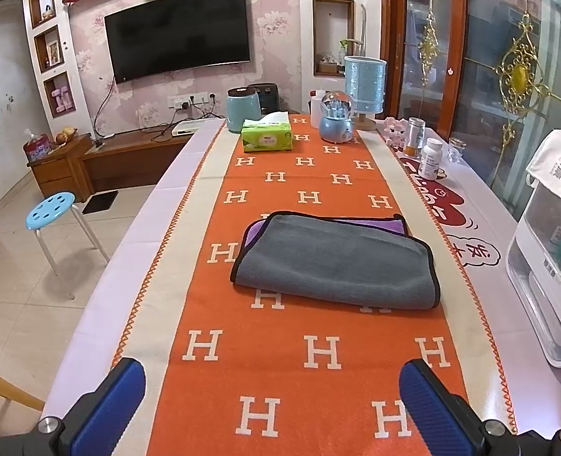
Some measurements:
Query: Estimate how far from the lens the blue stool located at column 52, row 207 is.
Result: 48.6 in
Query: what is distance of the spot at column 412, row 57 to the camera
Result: 51.9 in
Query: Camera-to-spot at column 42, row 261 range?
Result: 64.0 in
